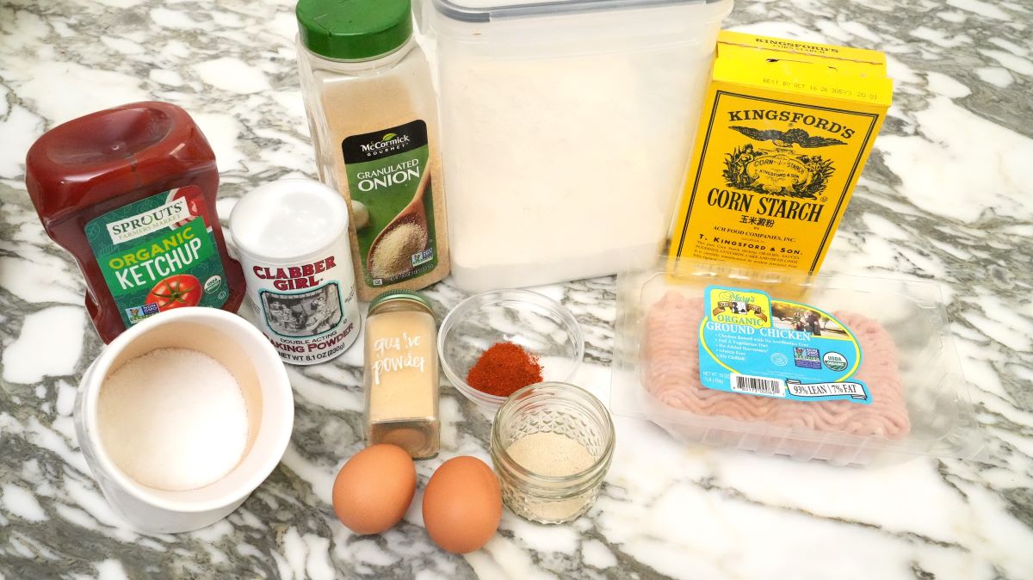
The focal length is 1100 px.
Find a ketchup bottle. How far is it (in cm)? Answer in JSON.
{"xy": [134, 212], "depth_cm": 60.6}
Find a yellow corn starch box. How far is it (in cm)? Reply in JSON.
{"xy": [778, 151], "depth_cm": 65.9}
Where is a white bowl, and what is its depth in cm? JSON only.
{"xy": [257, 400], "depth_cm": 60.7}
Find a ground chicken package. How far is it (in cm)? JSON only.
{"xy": [791, 363], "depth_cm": 64.5}
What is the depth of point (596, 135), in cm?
65.2
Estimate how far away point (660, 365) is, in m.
0.647
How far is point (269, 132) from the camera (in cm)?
82.6
